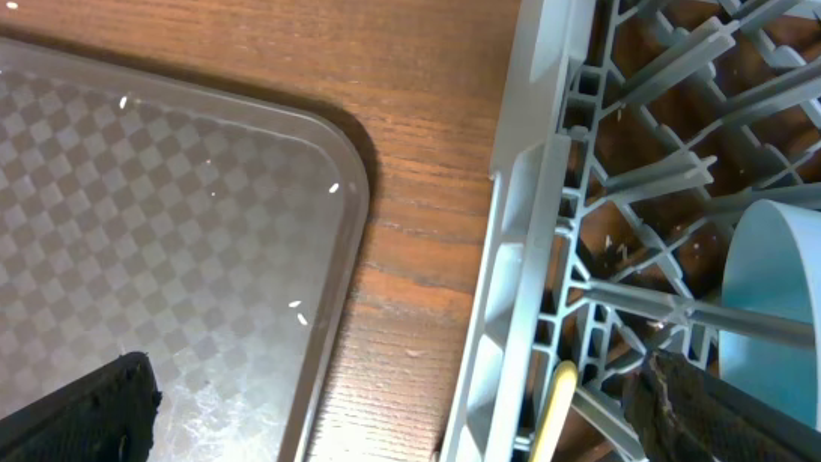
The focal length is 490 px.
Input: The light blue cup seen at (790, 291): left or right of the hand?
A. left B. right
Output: B
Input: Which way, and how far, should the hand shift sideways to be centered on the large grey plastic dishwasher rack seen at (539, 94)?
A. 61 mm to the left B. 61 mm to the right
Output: B
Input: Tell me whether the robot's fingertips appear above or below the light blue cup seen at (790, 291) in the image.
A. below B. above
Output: A
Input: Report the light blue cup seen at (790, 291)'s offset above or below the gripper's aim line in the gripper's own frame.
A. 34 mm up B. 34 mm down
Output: B
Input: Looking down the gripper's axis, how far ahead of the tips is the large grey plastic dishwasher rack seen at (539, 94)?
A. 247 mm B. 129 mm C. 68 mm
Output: B
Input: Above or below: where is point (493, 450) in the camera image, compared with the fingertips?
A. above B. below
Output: B
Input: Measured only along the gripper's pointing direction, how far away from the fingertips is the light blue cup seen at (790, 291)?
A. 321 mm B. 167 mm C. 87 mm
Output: C
